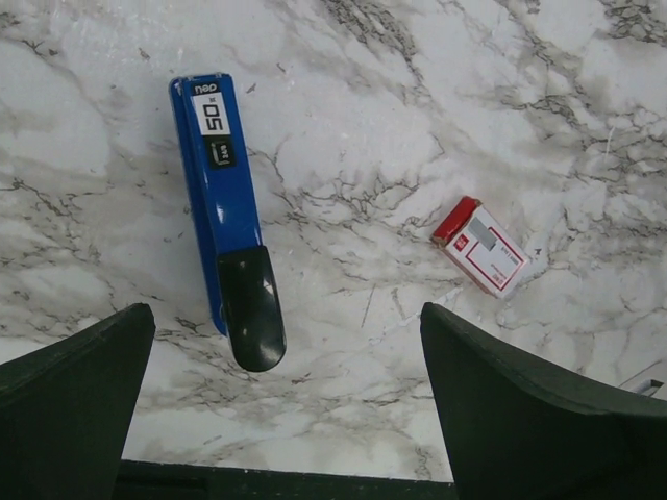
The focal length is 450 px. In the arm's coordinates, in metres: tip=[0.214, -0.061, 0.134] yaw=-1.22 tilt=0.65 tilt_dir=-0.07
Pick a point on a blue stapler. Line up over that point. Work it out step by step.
Blue stapler: at (240, 280)
Spot straight below the gripper: (245, 254)
Gap right in the picture ~ -0.003 m
Gap up in the picture ~ -0.012 m
Picture right, in the arm's axes = (cos(yaw), sin(yaw)) = (cos(-1.22), sin(-1.22)) = (0.344, -0.939)
Picture up, in the arm's axes = (-sin(yaw), cos(yaw)) = (0.939, 0.344)
Move = gap right * picture right + gap up * picture up = -0.003 * (0.344, -0.939) + (-0.012) * (0.939, 0.344) = (-0.012, -0.001) m
New position = tip + move = (0.214, -0.061) + (-0.012, -0.001) = (0.202, -0.062) m
Distance to move = sqrt((-0.012)**2 + (-0.001)**2) = 0.012 m
Already lined up (within 0.02 m)? 0.012 < 0.02, so yes
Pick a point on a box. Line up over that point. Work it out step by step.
Box: at (470, 236)
Spot straight below the gripper: (245, 254)
Gap right in the picture ~ 0.156 m
Gap up in the picture ~ -0.011 m (as if seen from straight overhead; perspective puts the point's pixel above the landing spot)
Picture right, in the arm's axes = (cos(yaw), sin(yaw)) = (cos(-1.22), sin(-1.22)) = (0.344, -0.939)
Picture up, in the arm's axes = (-sin(yaw), cos(yaw)) = (0.939, 0.344)
Move = gap right * picture right + gap up * picture up = 0.156 * (0.344, -0.939) + (-0.011) * (0.939, 0.344) = (0.043, -0.150) m
New position = tip + move = (0.214, -0.061) + (0.043, -0.150) = (0.257, -0.211) m
Distance to move = sqrt(0.043**2 + (-0.150)**2) = 0.156 m
Already lined up (within 0.02 m)? 0.156 >= 0.02, so no
